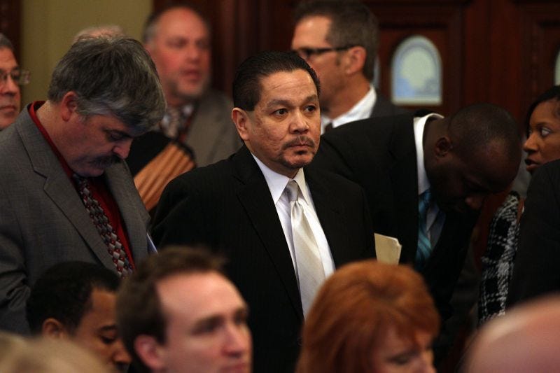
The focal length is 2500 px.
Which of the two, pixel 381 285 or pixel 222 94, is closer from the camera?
pixel 381 285

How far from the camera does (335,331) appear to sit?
5.86m

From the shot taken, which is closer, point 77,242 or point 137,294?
point 137,294

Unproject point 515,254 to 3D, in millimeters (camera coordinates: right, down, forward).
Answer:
(882, 254, 9375)

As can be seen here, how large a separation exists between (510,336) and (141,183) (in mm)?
6611

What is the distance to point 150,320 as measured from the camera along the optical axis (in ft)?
19.1

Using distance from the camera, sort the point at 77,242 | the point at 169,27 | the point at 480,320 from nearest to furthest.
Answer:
1. the point at 77,242
2. the point at 480,320
3. the point at 169,27

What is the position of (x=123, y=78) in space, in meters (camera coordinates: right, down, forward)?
(-0.49, -0.34, 7.81)

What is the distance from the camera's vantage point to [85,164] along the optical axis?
7902mm

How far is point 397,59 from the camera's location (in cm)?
1371

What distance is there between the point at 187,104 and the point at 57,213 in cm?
548

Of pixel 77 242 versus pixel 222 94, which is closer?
pixel 77 242

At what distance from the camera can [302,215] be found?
843 centimetres

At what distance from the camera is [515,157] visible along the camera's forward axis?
31.6 ft

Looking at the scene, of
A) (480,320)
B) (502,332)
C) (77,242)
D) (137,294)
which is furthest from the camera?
(480,320)

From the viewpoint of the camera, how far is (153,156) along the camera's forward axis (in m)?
10.9

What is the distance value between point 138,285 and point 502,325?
1892 mm

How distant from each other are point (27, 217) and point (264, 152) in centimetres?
116

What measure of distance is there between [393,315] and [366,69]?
635 cm

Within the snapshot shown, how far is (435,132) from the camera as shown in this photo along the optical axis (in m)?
9.91

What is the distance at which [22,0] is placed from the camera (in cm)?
1362

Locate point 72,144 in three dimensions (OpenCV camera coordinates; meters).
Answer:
(-0.65, -0.13, 7.83)

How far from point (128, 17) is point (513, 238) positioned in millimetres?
4809
